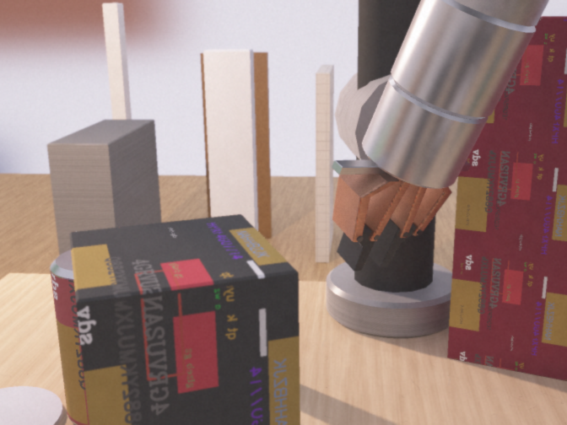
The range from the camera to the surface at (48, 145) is 243.4 centimeters.
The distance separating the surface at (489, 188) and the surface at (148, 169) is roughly 246.4 centimeters.
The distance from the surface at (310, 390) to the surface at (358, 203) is 17.7 centimeters.
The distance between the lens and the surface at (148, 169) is 287.5 centimeters.
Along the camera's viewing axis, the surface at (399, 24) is 56.2 centimeters out.
